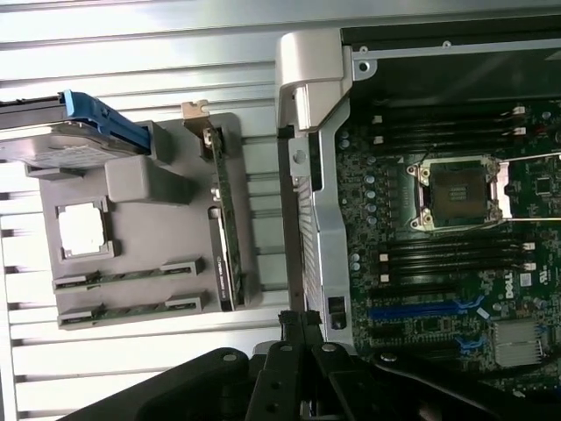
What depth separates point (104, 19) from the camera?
368 mm

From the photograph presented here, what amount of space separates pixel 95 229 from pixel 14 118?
0.507 ft

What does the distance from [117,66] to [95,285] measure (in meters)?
0.23

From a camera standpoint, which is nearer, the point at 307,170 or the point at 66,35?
the point at 307,170

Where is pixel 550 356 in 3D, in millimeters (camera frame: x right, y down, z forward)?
(285, 149, 359)

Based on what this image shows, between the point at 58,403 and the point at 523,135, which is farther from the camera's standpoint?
the point at 58,403

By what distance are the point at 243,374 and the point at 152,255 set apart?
0.29m

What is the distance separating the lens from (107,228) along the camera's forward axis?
1.184ft

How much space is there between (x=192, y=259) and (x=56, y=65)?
25.6 cm

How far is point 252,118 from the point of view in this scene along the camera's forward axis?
37.1 cm

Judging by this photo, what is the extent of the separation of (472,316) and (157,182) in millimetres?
337

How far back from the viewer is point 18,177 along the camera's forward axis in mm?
369

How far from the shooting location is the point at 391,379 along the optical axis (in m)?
0.10

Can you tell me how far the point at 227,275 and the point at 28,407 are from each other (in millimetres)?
291

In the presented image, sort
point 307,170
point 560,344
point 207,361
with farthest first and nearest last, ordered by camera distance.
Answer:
point 560,344, point 307,170, point 207,361

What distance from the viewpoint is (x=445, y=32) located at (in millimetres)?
204

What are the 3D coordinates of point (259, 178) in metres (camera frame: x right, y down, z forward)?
(-0.021, -0.039, 0.373)

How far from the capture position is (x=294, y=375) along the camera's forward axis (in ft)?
0.29

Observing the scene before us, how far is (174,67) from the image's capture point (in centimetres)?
37.0

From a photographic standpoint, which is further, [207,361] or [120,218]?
[120,218]

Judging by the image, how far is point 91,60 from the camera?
1.209 feet

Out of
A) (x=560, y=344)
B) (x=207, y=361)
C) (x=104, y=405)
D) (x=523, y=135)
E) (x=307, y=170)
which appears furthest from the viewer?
(x=560, y=344)

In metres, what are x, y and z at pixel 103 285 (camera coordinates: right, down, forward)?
(-0.186, 0.075, 0.363)
